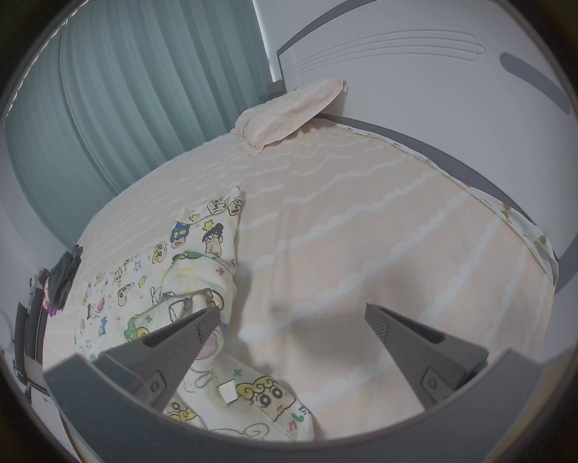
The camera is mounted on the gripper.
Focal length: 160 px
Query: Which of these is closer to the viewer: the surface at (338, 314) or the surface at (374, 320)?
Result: the surface at (374, 320)
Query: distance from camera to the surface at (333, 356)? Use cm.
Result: ~11.1 cm
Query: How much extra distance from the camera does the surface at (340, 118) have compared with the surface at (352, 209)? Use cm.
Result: ~31.6 cm
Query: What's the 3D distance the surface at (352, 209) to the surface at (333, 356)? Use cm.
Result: ~17.8 cm
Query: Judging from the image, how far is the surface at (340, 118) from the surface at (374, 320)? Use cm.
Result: ~69.6 cm
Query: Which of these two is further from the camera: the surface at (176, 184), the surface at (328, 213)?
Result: the surface at (176, 184)
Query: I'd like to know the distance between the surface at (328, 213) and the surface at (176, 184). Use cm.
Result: ~54.1 cm
